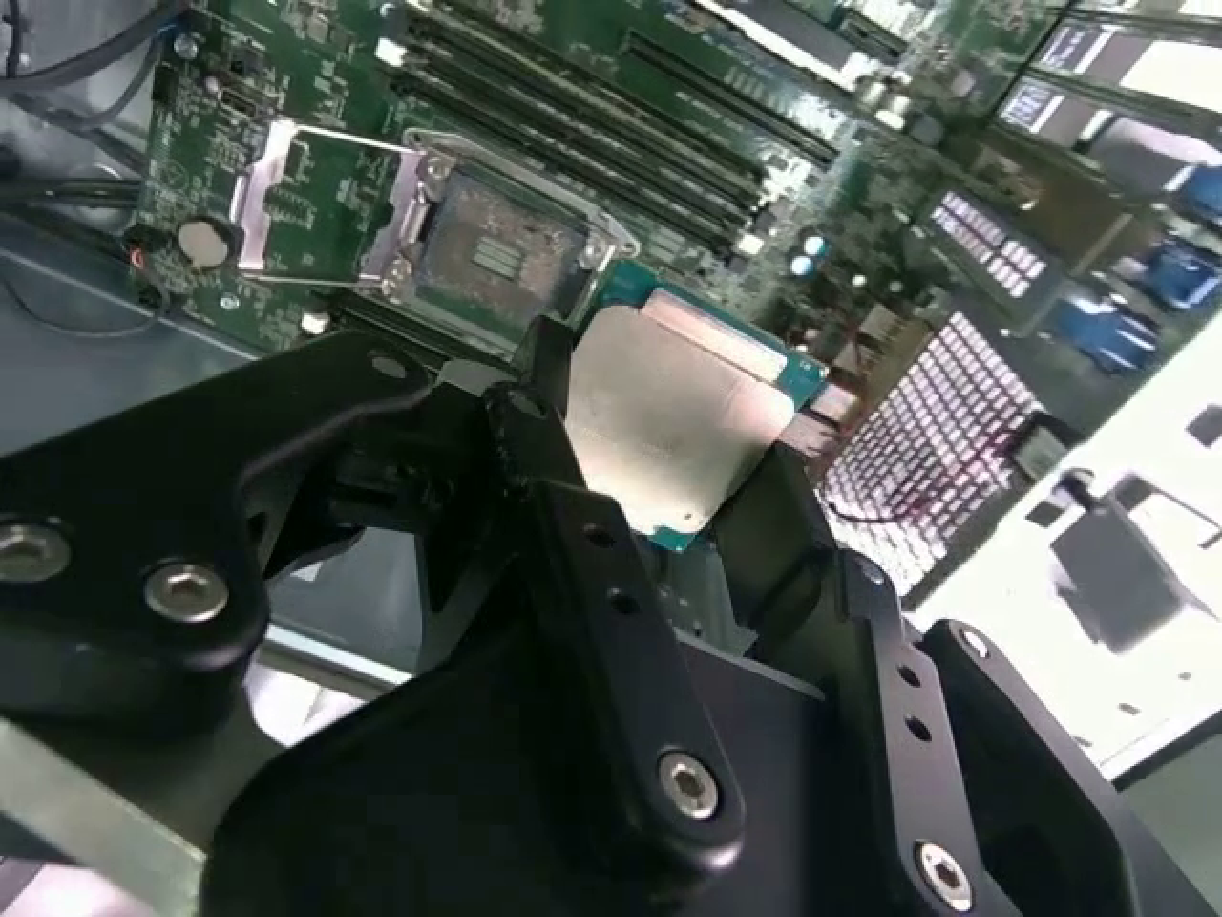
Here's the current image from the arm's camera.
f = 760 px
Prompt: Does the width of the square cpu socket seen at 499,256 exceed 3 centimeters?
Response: yes

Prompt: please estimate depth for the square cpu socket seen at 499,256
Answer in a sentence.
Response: From where the picture was taken, the square cpu socket seen at 499,256 is about 31.7 centimeters away.

